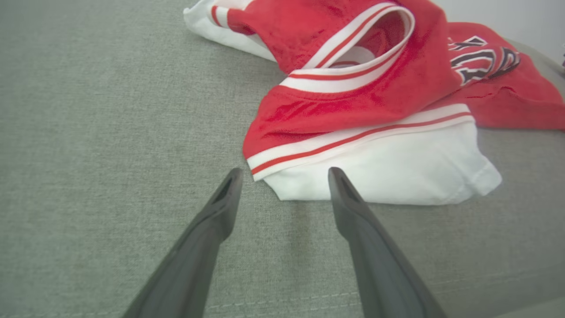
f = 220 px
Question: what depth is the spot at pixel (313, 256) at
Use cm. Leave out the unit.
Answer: 13

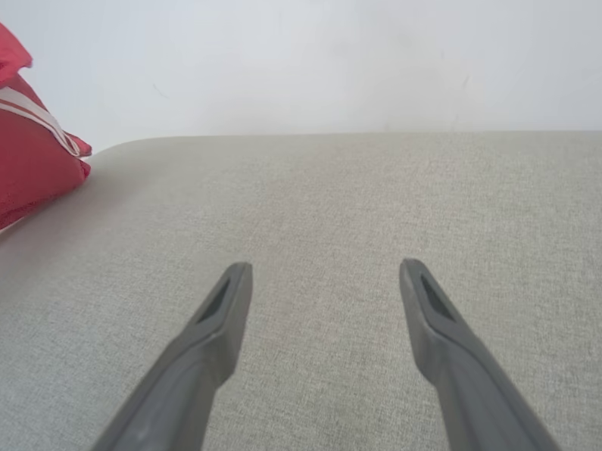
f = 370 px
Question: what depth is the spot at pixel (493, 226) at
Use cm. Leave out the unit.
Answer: 26

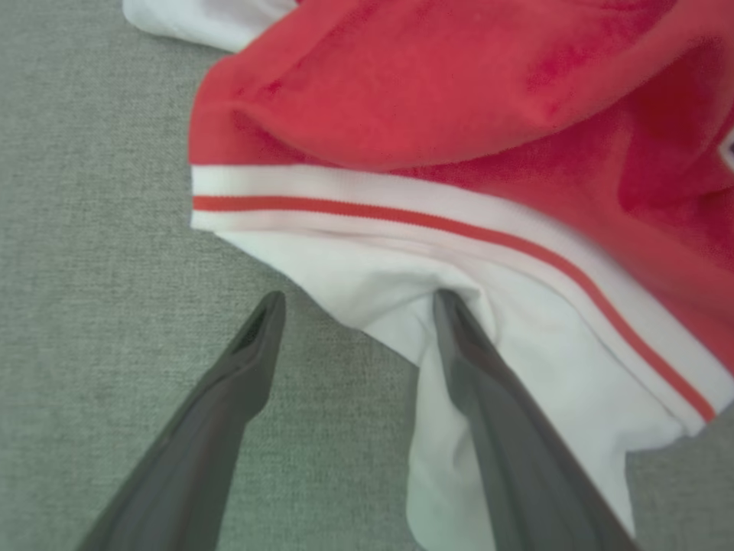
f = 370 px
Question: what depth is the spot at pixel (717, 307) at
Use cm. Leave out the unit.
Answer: 10

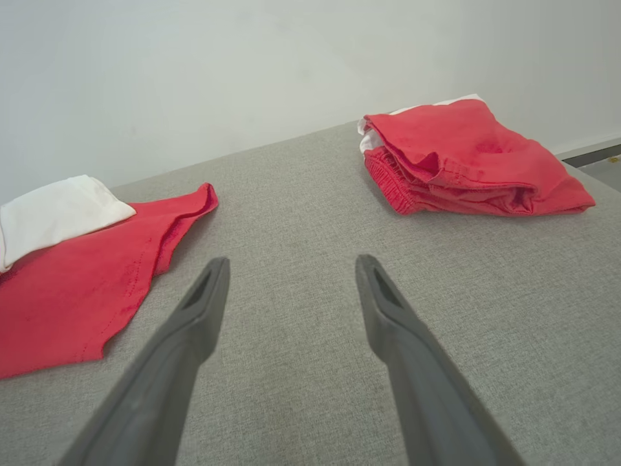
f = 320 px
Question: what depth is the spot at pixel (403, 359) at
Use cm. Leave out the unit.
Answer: 7

